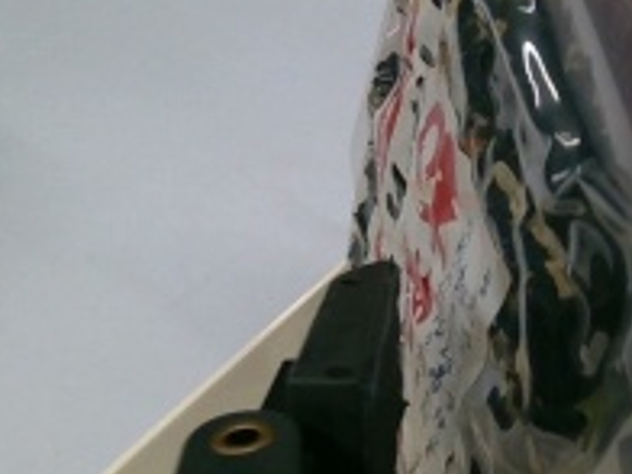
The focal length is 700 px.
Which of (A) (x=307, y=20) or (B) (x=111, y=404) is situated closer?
(B) (x=111, y=404)

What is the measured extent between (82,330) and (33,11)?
11.76 inches

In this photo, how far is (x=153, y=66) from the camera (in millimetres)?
477

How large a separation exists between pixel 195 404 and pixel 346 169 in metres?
0.178

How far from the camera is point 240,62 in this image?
46.6cm

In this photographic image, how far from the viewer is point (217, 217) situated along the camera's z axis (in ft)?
1.238

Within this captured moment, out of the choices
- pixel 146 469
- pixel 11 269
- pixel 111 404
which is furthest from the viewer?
pixel 11 269

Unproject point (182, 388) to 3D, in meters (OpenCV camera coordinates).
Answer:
(-0.055, 0.065, 0.313)

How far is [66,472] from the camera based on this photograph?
29.8 cm

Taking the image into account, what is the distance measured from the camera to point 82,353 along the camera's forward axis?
1.103 ft

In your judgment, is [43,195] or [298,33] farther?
[298,33]

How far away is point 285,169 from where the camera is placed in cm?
39.4

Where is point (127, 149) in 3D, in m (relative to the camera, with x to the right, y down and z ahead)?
(-0.103, -0.048, 0.425)

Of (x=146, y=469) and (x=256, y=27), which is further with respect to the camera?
(x=256, y=27)

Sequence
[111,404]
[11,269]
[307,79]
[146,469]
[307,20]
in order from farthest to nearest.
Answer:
[307,20] > [307,79] > [11,269] > [111,404] > [146,469]

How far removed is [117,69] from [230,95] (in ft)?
0.275

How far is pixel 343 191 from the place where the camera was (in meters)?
0.375

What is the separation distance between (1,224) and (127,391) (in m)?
0.136

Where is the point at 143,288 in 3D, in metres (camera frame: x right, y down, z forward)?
(-0.079, 0.025, 0.355)

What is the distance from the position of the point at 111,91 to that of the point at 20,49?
90 millimetres

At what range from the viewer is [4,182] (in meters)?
0.424

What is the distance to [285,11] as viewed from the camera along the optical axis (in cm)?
49.9

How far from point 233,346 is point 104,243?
0.099 m
